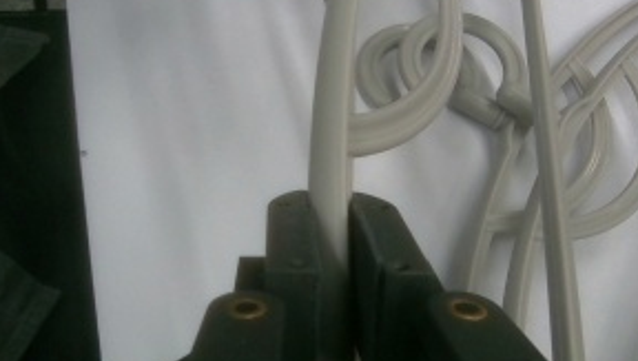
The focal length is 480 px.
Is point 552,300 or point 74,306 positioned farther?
point 74,306

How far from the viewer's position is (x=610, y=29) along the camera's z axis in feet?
0.976

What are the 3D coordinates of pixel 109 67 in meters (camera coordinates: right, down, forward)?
(-0.107, -0.058, 0.241)

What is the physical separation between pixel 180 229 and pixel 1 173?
13.9 centimetres

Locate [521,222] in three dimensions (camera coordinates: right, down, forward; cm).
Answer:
(9.5, 2.0, 23.5)

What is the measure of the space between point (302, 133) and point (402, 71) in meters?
0.065

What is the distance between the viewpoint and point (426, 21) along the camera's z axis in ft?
0.908

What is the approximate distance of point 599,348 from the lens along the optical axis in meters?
0.224

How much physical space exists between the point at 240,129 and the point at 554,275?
0.165 meters

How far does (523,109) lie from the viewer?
247mm

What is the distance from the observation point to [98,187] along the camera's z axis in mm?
216

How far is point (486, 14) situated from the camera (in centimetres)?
29.3

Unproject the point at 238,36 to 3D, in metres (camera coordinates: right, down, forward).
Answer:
(-0.044, -0.078, 0.261)

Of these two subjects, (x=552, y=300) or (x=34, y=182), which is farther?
(x=34, y=182)

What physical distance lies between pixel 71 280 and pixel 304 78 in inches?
6.89

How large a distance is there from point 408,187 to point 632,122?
0.138 m

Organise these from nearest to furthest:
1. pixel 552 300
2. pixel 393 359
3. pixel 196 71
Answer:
pixel 393 359, pixel 552 300, pixel 196 71

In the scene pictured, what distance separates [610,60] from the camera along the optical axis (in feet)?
0.955

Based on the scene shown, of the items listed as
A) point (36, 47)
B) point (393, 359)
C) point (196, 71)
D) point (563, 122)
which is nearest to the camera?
point (393, 359)

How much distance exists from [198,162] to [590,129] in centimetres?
20.8

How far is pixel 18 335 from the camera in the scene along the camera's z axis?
0.805 feet

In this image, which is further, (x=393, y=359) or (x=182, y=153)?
(x=182, y=153)

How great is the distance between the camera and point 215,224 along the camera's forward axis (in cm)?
21.8
